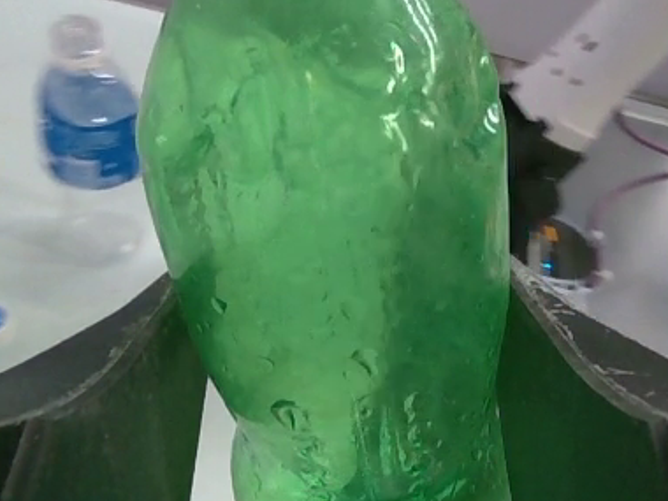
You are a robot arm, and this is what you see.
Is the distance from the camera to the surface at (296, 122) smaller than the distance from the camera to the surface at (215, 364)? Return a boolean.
True

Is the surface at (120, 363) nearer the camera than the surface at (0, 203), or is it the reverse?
surface at (120, 363)

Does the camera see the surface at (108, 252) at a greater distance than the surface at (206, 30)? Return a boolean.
True

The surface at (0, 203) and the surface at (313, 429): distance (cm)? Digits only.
53.7

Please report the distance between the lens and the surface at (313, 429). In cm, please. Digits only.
11.8

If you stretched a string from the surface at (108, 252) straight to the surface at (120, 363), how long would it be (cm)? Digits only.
49.0

